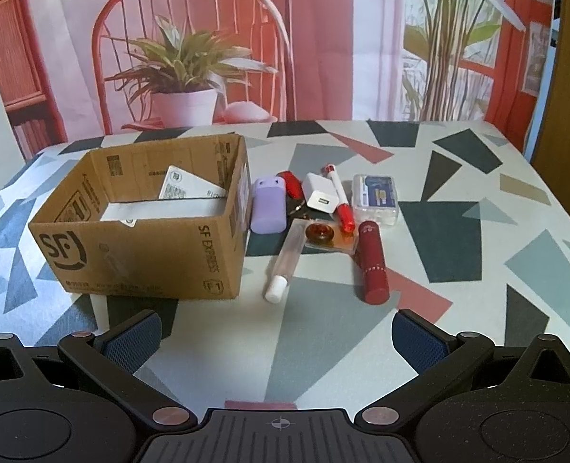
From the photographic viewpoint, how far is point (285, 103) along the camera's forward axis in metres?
0.673

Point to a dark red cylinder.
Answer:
(371, 262)

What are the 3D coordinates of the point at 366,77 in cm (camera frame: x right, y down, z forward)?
(15.6, -29.2, 62.3)

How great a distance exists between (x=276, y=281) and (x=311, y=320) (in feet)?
0.172

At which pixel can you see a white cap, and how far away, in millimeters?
[277,289], 341 millimeters

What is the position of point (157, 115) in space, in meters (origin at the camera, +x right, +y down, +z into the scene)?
(-0.270, -0.249, 0.701)

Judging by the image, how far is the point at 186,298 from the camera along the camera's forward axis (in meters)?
0.346

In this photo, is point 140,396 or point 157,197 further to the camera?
point 157,197

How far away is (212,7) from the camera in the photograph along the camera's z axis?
54.5cm

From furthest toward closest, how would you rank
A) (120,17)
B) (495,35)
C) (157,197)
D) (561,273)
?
(120,17) > (495,35) > (157,197) > (561,273)

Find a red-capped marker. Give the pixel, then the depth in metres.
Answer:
(338, 200), 0.434 metres

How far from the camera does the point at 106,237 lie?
29.2cm

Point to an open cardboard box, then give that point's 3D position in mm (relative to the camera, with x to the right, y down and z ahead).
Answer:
(140, 256), at (-131, 23, 307)

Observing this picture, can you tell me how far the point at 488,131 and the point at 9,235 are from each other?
2.920 ft

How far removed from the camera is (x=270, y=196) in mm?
446

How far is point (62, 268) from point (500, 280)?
0.470 metres

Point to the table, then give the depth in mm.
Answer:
(459, 238), 393 mm

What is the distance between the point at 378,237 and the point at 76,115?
72.6cm

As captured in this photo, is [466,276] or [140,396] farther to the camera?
[466,276]

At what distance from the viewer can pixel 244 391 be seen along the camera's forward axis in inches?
10.71

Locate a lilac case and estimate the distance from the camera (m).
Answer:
(267, 205), 0.433 m

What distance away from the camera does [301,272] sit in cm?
37.2

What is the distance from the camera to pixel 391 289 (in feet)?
1.134
